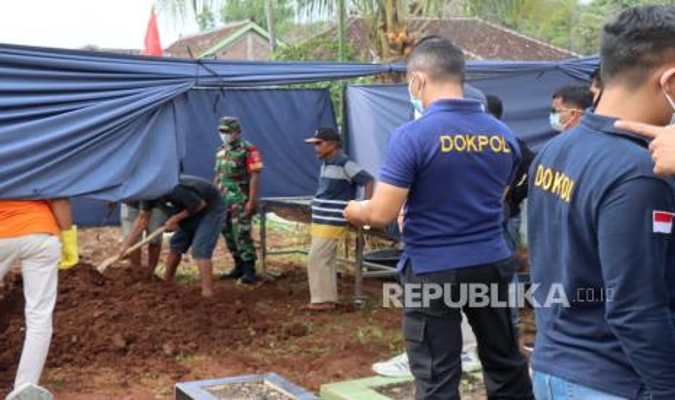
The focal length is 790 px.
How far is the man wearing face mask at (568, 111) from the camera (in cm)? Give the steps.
Edge pixels: (567, 85), (567, 129)
Physical span ≈ 26.3 cm
Apparent span = 129 − 85 = 44 px
Depth = focal length × physical span / apparent span = 790 × 26.3 / 44 = 472.2 cm
